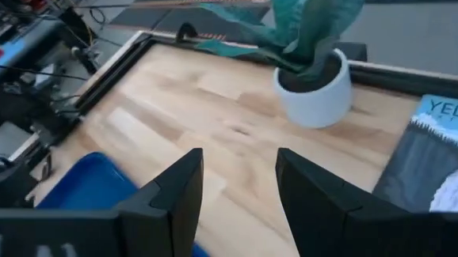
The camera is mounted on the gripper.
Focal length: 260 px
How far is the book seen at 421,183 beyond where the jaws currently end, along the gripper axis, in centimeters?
13.9 cm
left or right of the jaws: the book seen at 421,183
Right
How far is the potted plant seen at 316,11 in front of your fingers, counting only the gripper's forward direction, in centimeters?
12.4 cm
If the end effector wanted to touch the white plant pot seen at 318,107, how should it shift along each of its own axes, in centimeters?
Right: 12.5 cm, then down: 5.2 cm, then forward: 23.0 cm
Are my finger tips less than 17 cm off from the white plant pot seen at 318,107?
No
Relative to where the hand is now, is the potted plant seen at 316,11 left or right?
Right
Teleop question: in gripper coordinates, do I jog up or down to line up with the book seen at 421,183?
Down
